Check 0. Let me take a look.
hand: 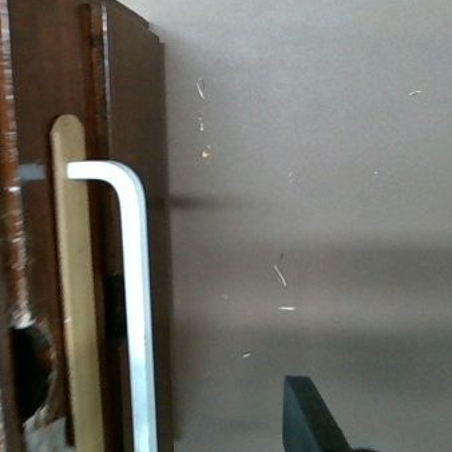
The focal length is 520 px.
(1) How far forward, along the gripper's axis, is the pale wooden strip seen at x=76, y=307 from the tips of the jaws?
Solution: 5.7 centimeters.
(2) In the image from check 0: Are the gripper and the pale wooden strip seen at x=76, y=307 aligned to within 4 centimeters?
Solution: Yes.
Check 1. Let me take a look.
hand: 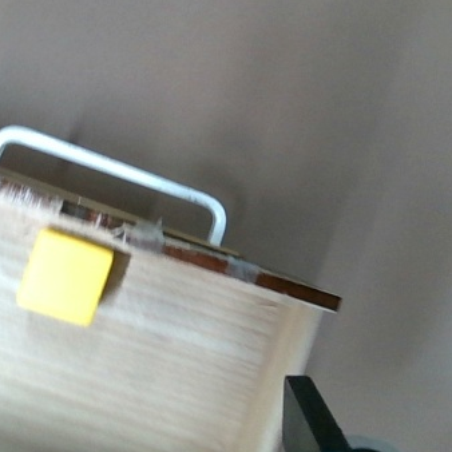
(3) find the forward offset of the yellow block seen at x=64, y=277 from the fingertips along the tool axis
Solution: 16.9 centimeters.
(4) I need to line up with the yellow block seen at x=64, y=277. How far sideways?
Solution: Left: 5.4 centimeters.
